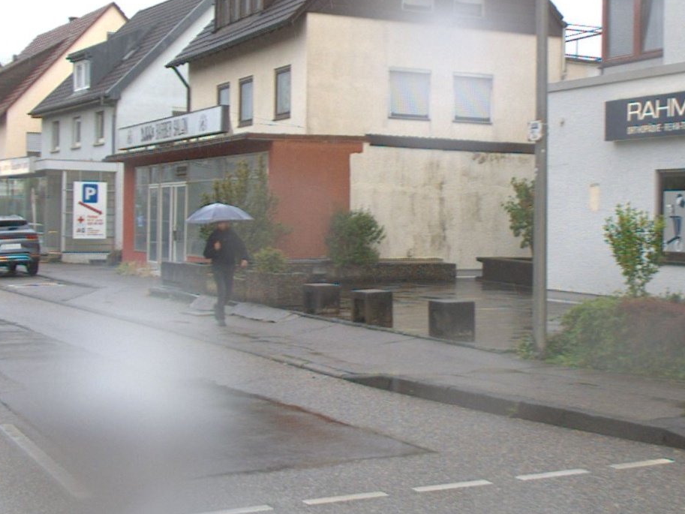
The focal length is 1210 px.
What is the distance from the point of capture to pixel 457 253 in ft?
94.2

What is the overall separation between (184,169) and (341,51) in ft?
18.1

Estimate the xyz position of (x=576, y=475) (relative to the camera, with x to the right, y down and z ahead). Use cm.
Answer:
(144, 128, 744)

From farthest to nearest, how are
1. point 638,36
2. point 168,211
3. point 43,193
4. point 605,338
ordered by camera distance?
1. point 43,193
2. point 168,211
3. point 638,36
4. point 605,338

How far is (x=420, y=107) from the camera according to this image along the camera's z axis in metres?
31.6

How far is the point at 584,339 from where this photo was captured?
520 inches

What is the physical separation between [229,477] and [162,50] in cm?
4011

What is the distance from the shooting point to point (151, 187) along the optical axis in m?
35.6

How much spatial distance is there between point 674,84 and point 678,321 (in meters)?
7.49

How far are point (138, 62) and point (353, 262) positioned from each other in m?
22.9

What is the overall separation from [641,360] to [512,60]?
21.9 meters

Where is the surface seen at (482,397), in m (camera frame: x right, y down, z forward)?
(1.18, 1.12, 10.19)

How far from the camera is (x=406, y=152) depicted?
28.1 meters

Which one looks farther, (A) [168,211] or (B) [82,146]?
(B) [82,146]

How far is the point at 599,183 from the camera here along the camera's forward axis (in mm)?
19554

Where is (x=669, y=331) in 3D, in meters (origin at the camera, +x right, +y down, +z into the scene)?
(3.07, 0.66, 11.24)

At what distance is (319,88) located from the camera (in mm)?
30367

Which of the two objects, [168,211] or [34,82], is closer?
[168,211]

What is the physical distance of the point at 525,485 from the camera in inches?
284

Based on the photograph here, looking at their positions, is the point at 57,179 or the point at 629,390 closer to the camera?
the point at 629,390

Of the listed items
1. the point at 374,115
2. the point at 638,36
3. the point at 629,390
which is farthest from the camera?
the point at 374,115

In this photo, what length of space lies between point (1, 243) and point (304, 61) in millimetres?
10900

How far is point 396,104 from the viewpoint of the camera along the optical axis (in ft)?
103
